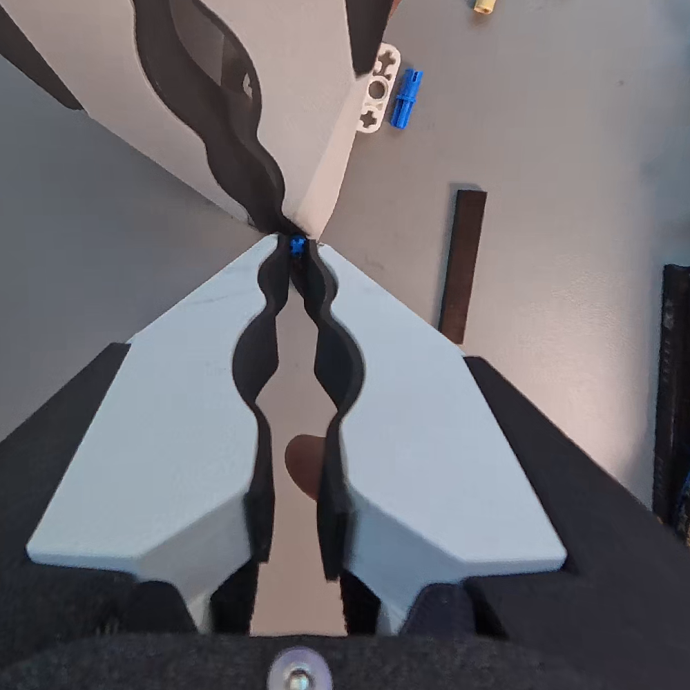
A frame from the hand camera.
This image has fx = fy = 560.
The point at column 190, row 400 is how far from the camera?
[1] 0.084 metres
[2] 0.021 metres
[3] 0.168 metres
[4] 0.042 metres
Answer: [1] 0.084 metres
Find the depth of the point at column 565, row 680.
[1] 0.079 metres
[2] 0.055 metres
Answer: [2] 0.055 metres
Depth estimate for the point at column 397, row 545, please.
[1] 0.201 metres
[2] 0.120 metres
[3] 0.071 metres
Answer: [3] 0.071 metres
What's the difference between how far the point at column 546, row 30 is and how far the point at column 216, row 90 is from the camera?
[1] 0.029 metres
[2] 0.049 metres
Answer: [1] 0.029 metres
